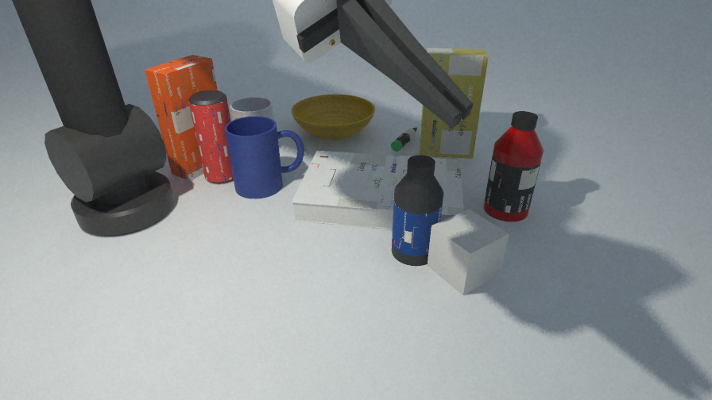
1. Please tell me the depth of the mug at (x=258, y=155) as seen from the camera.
Approximately 24.8 inches.
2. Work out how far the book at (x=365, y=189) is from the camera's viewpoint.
About 24.8 inches from the camera.
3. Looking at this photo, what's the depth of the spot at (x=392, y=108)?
Approximately 37.9 inches.
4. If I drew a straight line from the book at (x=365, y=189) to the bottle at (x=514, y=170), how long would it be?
approx 7.8 inches
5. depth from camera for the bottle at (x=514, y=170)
Estimated at 22.6 inches.
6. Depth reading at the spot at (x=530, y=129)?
I'd say 22.0 inches.
